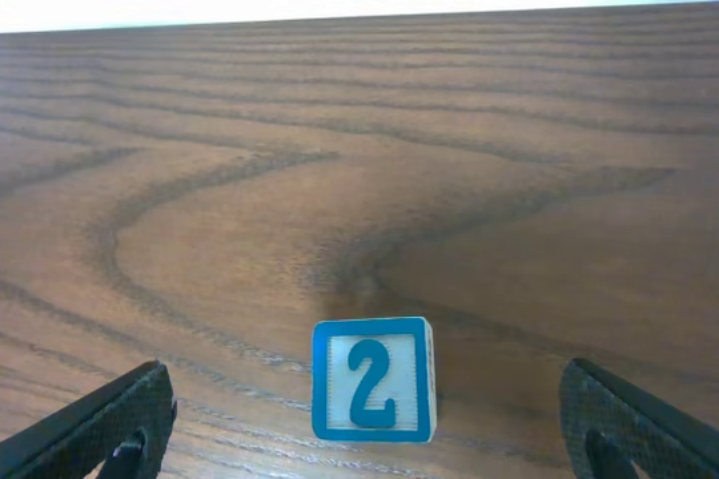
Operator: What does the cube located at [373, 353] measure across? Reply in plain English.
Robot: The width across the cube located at [373, 353] works out to 3 cm.
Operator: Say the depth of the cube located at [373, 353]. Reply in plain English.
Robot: From the viewpoint of this photo, the cube located at [373, 353] is 11 cm away.
